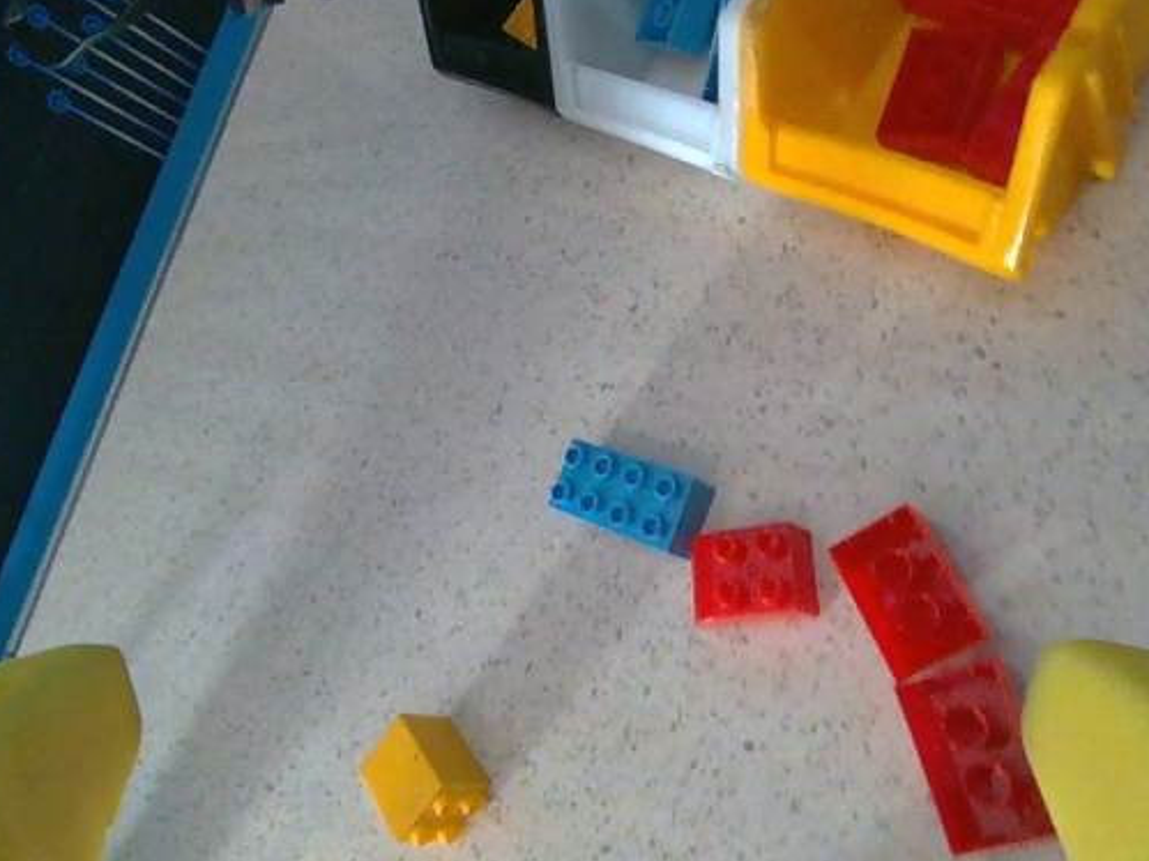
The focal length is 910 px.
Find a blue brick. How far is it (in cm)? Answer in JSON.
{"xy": [650, 505], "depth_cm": 35.5}
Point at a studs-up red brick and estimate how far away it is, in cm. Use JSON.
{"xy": [922, 620], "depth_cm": 27.9}
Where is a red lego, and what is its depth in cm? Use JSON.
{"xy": [963, 714], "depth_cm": 26.4}
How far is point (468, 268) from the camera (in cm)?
49.9
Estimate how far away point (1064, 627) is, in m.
0.274
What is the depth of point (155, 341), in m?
0.686
